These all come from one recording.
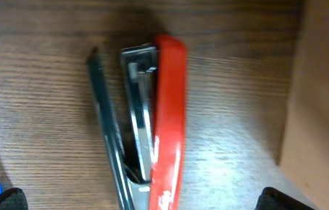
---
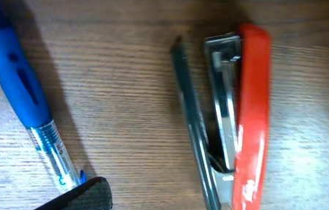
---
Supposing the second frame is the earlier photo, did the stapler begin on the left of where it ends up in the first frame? No.
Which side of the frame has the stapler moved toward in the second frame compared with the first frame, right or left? Right.
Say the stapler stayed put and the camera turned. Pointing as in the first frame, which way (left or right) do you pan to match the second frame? Left.
